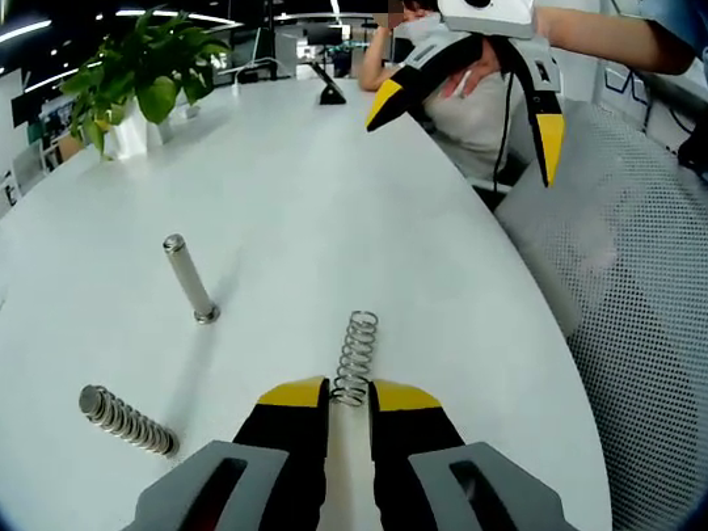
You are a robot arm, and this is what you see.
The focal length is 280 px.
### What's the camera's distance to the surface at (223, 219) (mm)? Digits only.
227

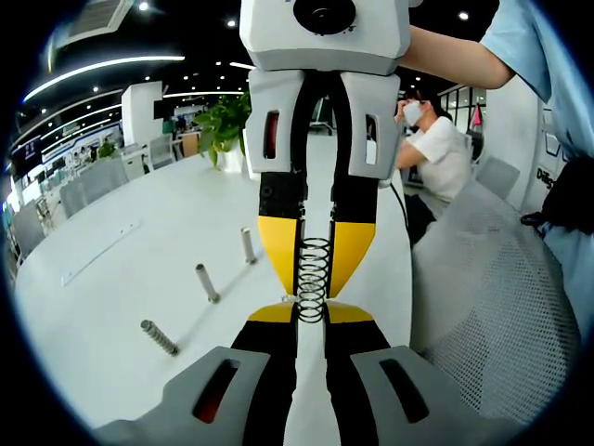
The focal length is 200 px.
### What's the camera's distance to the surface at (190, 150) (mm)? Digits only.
3689

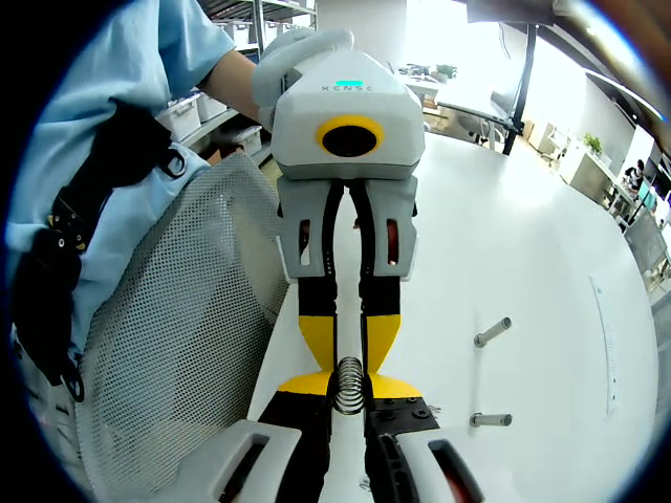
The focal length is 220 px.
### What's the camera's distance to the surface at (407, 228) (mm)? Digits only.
121

